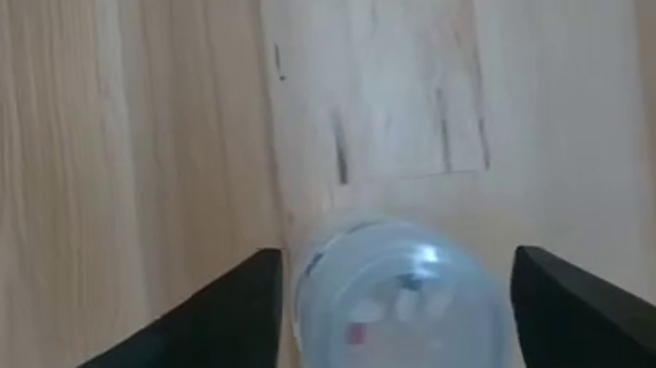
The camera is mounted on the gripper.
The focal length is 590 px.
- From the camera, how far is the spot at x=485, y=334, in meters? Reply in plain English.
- Seen from the camera, the spot at x=485, y=334 lies at a depth of 0.088 m.
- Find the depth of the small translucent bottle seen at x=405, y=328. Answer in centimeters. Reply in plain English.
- The small translucent bottle seen at x=405, y=328 has a depth from the camera of 8.6 cm.
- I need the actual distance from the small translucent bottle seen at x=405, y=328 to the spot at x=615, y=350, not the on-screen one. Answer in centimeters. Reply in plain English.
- As the crow flies, the small translucent bottle seen at x=405, y=328 to the spot at x=615, y=350 is 2.8 cm.
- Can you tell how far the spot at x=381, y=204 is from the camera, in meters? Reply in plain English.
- From the viewpoint of this photo, the spot at x=381, y=204 is 0.147 m away.
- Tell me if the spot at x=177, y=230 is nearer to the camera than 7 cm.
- no
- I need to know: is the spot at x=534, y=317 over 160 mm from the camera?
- no
